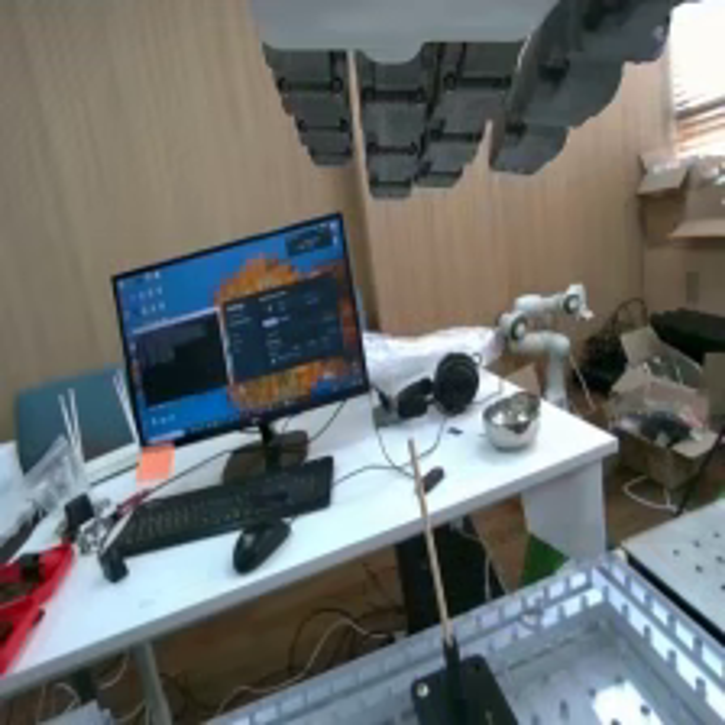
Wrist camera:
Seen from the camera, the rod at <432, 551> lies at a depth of 34.1cm.
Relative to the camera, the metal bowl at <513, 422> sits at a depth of 84.0cm.
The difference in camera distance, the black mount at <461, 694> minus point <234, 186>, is -223.1cm.
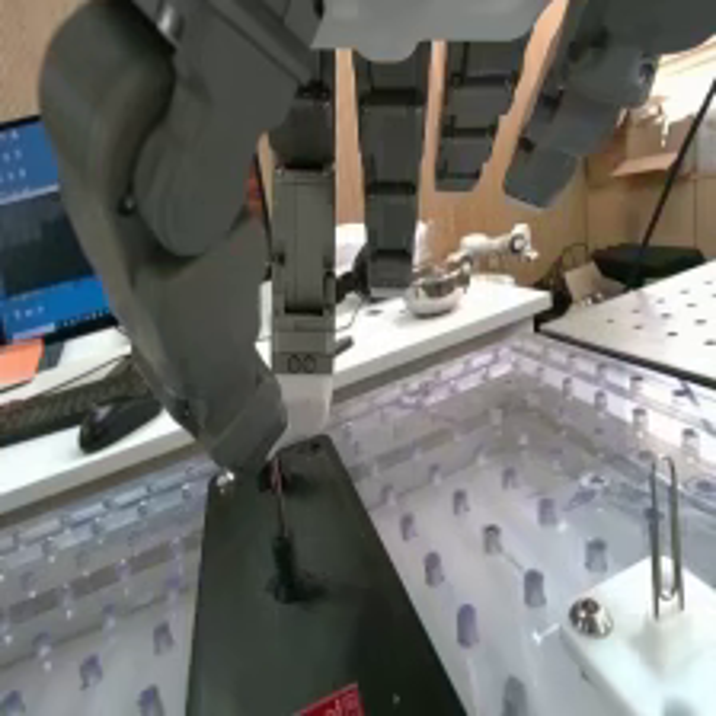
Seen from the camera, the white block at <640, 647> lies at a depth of 10.6cm.
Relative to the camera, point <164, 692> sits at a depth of 14.0cm.
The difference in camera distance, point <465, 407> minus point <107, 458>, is -26.6cm.
